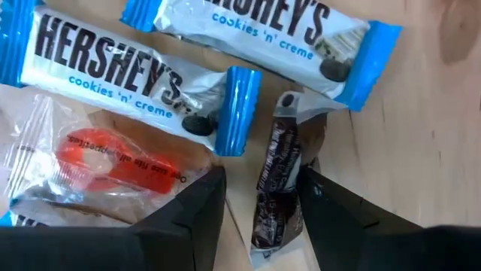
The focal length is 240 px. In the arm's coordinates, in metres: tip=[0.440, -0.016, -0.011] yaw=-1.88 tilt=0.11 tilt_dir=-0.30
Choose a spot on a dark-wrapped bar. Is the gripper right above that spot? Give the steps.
Dark-wrapped bar: pixel (277, 187)
Going straight down, the gripper lands at: (264, 180)
Gap right in the picture ≈ 0.004 m
Gap up in the picture ≈ 0.004 m
Picture right, in the arm's axes = (cos(yaw), sin(yaw)) = (cos(-1.88), sin(-1.88)) = (-0.304, -0.953)
Picture up, in the arm's axes = (-sin(yaw), cos(yaw)) = (0.953, -0.304)
Move = gap right · picture right + gap up · picture up = 0.004 · (-0.304, -0.953) + 0.004 · (0.953, -0.304) = (0.003, -0.005) m
Target = tip + move = (0.440, -0.016) + (0.003, -0.005) = (0.443, -0.021) m
Length of the move = √(0.003² + (-0.005)²) = 0.006 m
Lined up (within 0.02 m)? 0.006 < 0.02, so yes
